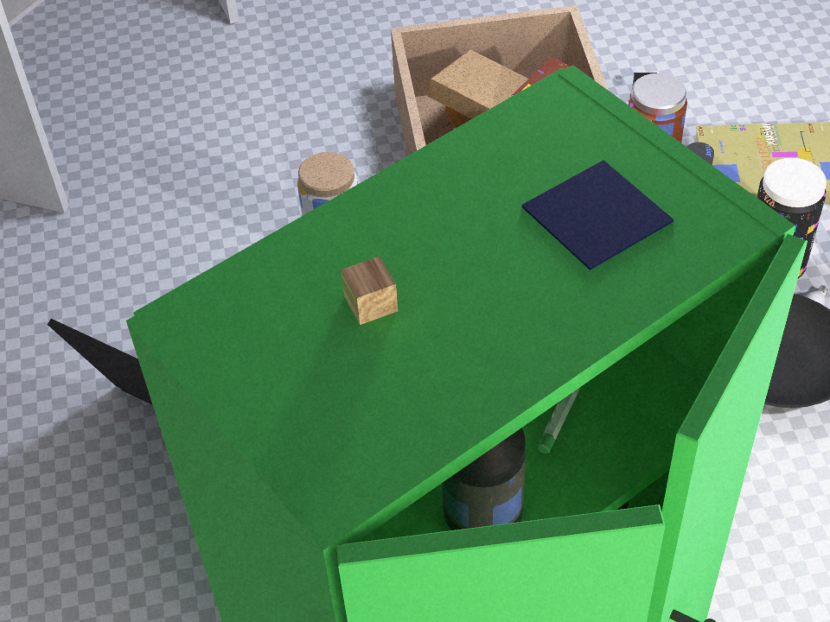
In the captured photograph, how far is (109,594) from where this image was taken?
1.440m

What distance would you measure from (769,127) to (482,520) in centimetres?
105.1

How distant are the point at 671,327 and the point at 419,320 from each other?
28.6cm

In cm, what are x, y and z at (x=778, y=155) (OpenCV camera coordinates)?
(48.4, -20.8, 180.1)

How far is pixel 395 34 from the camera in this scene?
1.840m

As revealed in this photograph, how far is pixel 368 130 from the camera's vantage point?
1895 millimetres

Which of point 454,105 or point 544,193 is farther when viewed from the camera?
point 454,105

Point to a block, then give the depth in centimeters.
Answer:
(369, 290), 85.6 centimeters

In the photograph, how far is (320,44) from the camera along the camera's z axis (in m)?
2.021

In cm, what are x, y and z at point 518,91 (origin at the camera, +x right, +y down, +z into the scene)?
(13.4, -28.5, 175.1)

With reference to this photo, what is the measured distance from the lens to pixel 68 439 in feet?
5.162

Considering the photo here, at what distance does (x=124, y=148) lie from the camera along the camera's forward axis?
1.891 metres

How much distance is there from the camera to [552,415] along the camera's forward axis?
1064 mm

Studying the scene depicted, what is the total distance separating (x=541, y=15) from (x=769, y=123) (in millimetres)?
343

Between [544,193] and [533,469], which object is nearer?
[544,193]

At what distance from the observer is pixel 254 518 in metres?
0.871

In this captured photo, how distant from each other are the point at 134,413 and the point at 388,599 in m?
0.859

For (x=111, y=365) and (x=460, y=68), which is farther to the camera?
(x=460, y=68)
